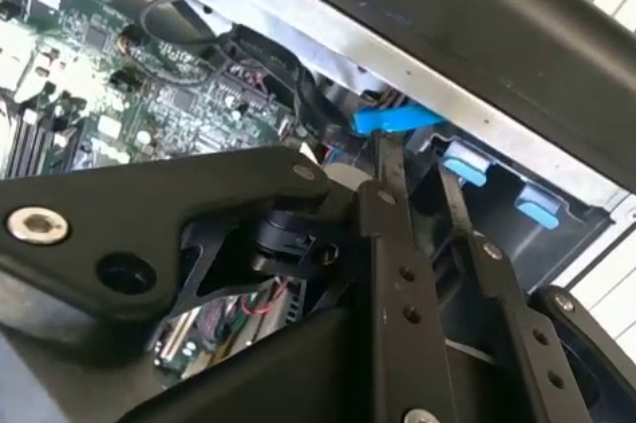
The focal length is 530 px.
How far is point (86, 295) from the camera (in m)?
0.06
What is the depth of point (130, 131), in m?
0.34
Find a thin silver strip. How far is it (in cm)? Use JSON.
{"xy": [533, 151], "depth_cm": 16.7}
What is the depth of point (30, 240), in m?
0.07
